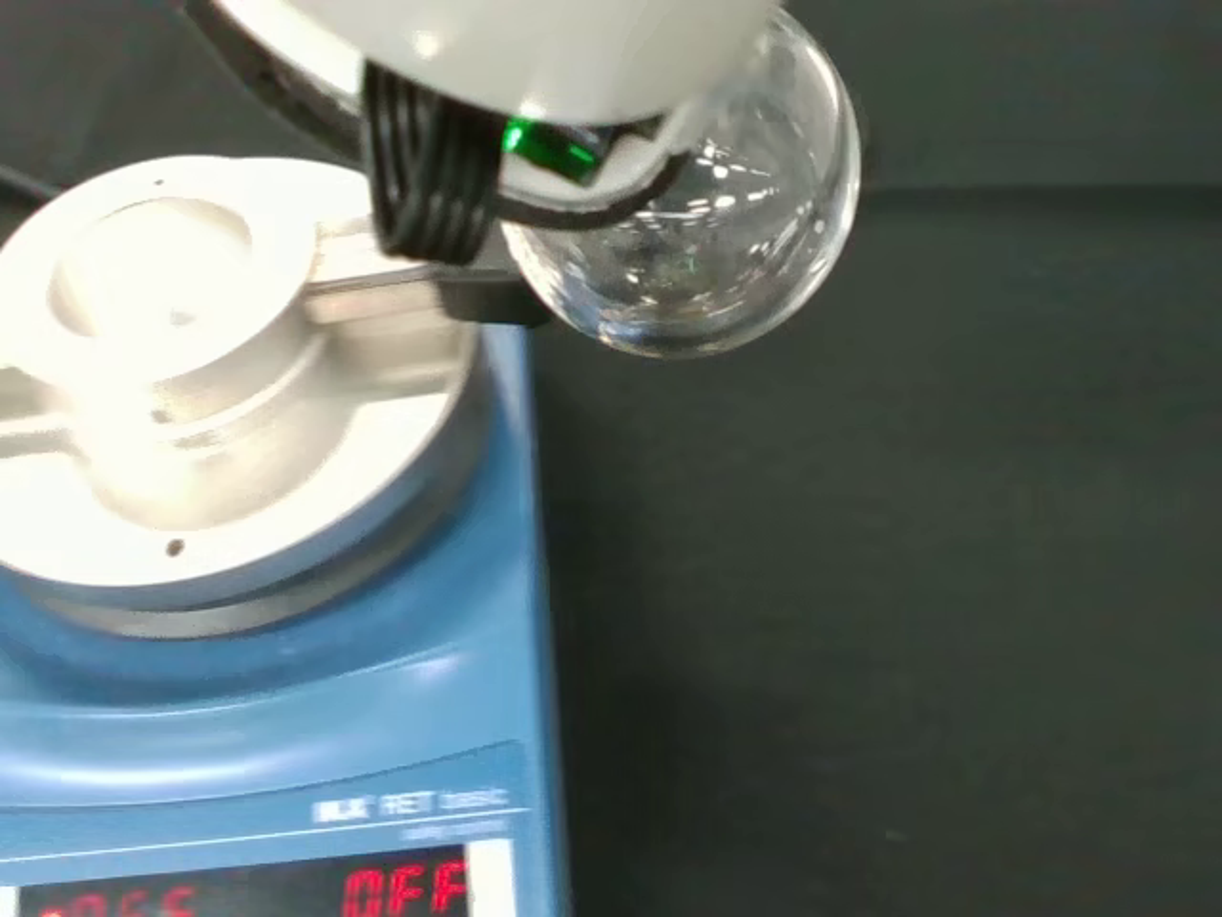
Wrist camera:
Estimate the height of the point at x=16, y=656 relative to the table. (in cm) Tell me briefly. Relative to the table, the height of the point at x=16, y=656 is 5.7 centimeters.
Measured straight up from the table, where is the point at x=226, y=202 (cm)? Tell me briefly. Relative to the table, the height of the point at x=226, y=202 is 11.7 centimeters.
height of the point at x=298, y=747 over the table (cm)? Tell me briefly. Measured up from the table, the point at x=298, y=747 is at 5.8 centimeters.
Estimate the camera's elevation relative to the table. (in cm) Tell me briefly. The lens's height over the table is 30.7 centimeters.
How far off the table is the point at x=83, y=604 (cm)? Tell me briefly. Measured up from the table, the point at x=83, y=604 is at 7.5 centimeters.
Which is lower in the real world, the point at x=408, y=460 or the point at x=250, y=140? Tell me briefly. Of the point at x=408, y=460 and the point at x=250, y=140, the point at x=250, y=140 is lower.
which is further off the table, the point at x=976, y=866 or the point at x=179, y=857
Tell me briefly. The one that's higher is the point at x=179, y=857.
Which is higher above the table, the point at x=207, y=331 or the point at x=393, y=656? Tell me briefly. Of the point at x=207, y=331 and the point at x=393, y=656, the point at x=207, y=331 is higher.
